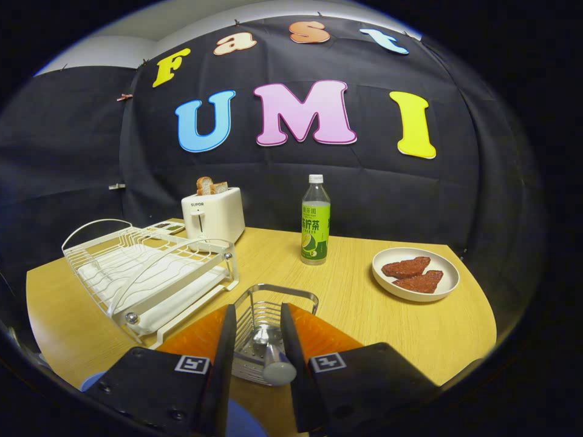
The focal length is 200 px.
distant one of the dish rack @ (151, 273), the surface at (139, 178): surface at (139, 178)
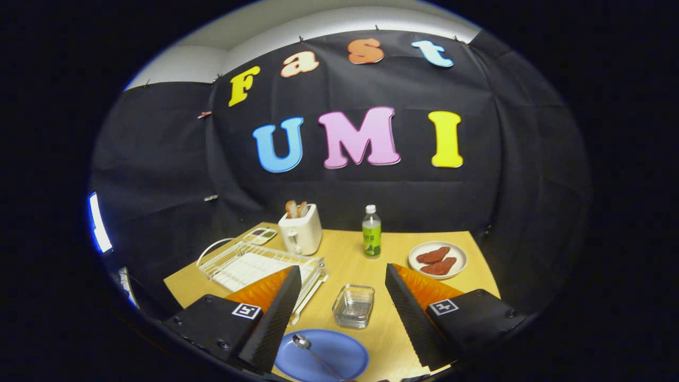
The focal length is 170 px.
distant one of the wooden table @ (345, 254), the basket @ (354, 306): wooden table
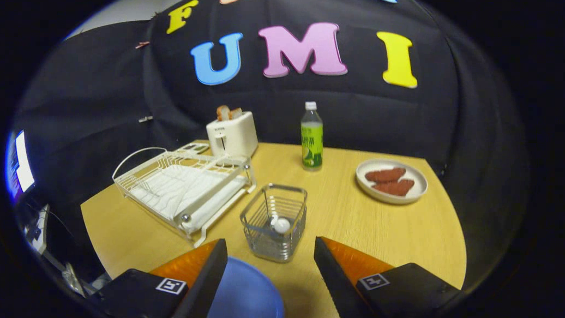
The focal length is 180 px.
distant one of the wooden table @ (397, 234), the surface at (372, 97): surface at (372, 97)
